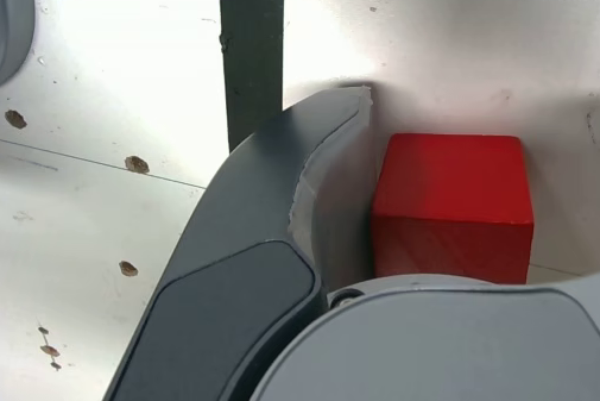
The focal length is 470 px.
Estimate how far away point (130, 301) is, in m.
0.231
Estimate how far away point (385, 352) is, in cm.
5.5
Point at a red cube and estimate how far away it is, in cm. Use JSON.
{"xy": [452, 211], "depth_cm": 11.7}
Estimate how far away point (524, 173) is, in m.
0.125
